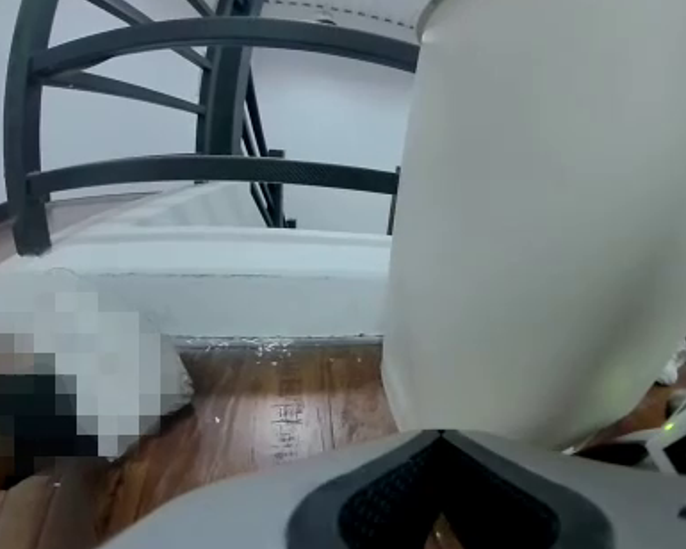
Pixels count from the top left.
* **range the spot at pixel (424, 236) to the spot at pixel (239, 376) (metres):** 0.26
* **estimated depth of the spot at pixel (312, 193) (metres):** 3.01
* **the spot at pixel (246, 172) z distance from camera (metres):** 0.36
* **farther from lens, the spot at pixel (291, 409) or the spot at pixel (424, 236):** spot at pixel (291, 409)
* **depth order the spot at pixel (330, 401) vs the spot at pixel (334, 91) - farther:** spot at pixel (334, 91)
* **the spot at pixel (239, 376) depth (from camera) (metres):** 0.30
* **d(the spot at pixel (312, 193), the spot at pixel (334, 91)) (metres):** 1.12
